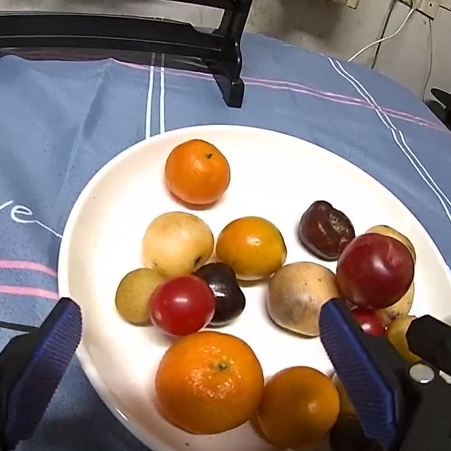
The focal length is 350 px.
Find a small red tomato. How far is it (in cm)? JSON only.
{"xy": [181, 306], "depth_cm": 14.1}
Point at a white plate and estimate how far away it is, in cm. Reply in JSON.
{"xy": [279, 175], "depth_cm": 27.3}
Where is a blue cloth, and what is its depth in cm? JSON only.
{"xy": [6, 153], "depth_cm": 23.7}
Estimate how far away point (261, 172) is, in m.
0.271
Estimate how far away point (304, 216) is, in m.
0.233
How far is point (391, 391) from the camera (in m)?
0.064
